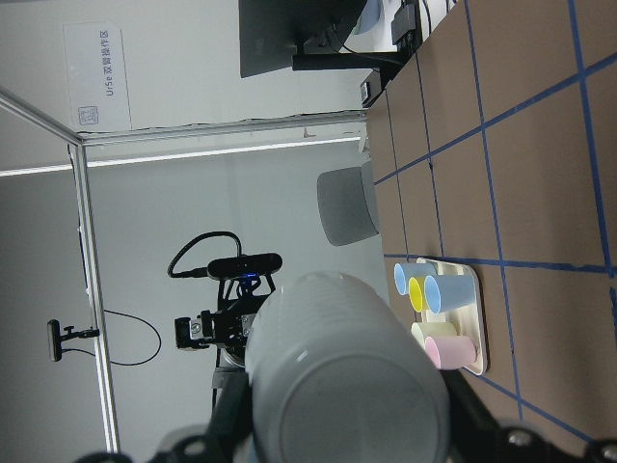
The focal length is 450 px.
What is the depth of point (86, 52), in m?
2.513
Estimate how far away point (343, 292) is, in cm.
15.6
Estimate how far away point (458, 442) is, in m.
0.130
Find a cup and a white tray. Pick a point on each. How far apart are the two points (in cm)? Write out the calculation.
Cup: pixel (446, 291), depth ≈ 85.0 cm
White tray: pixel (468, 317), depth ≈ 91.7 cm
Offset across the image ≈ 8.9 cm
Depth offset = 91.7 − 85.0 = 6.7 cm
Distance = √(offset across the image² + depth offset²) = √(8.9² + 6.7²) = 11.1 cm
